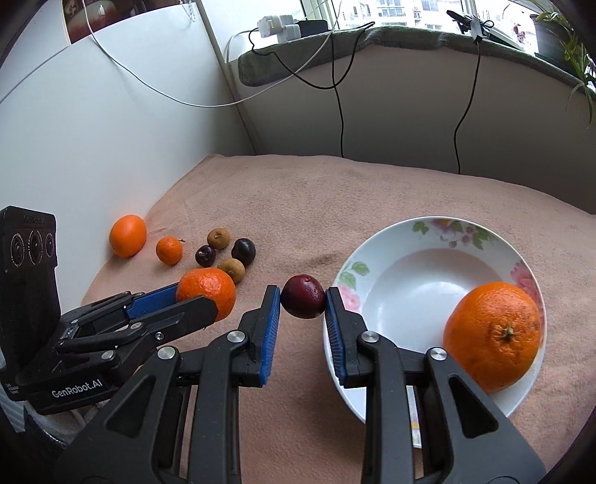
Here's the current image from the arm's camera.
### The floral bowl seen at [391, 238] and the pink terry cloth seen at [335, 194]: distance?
Around 11.5 centimeters.

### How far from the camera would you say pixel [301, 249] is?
23.3 centimeters.

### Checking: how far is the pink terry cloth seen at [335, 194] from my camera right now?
Around 27.6 centimeters.

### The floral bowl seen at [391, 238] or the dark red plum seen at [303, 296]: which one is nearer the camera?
The closer one is the dark red plum.

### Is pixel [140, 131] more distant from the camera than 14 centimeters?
yes

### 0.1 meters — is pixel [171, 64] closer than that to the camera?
no

